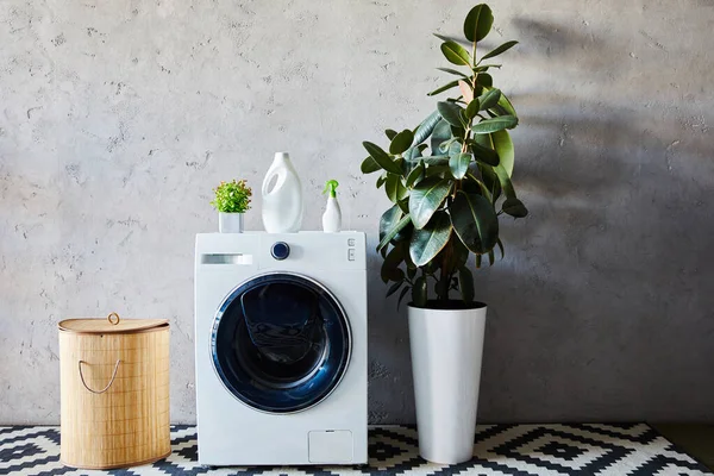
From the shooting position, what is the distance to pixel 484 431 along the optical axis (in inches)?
116

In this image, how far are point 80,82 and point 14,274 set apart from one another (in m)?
0.83

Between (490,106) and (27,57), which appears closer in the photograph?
(490,106)

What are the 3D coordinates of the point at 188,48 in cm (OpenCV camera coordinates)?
(-69, -78, 301)

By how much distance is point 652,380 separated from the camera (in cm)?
309

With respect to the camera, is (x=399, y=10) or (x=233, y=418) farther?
(x=399, y=10)

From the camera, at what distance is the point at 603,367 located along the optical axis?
3086mm

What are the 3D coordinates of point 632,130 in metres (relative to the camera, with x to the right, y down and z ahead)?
(1.15, -0.45, 3.05)

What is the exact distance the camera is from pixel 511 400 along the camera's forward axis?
10.1ft

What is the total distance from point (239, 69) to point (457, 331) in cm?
140

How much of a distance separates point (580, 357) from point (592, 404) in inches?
8.0

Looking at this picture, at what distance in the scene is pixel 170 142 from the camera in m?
3.01

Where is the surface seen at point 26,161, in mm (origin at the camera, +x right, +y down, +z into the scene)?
(-1355, -315, 3012)

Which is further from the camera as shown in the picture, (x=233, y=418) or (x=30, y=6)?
(x=30, y=6)

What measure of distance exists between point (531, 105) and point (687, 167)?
0.71 meters

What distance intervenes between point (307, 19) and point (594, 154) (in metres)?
1.31

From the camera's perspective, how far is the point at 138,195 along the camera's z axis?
3.02 meters

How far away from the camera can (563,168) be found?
10.0ft

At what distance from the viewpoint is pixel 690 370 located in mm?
3096

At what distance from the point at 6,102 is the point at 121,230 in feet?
2.28

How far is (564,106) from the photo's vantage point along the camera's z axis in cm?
304
